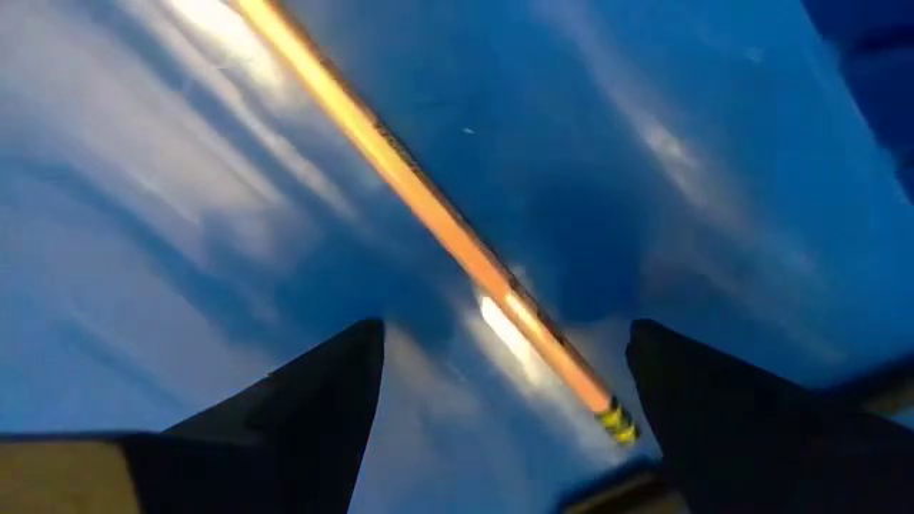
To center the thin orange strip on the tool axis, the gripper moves 5.1 cm left and 6.8 cm up.
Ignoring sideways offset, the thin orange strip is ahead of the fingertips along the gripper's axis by 0.9 cm.
